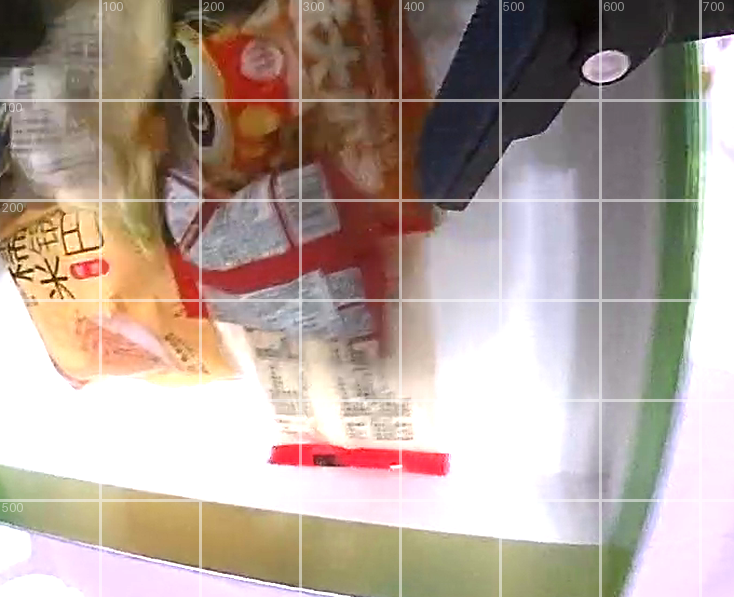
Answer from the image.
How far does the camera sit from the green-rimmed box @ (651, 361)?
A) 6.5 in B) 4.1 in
A

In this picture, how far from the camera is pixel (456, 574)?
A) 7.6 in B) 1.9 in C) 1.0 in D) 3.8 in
A

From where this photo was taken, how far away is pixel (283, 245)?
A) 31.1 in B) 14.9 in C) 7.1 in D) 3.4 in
C

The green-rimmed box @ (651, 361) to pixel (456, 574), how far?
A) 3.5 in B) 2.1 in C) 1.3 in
A

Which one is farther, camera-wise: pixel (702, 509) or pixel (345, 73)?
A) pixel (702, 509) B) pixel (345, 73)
A

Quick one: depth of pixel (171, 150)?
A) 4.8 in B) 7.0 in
B

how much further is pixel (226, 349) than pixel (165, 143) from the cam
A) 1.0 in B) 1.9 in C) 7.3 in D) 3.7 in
B

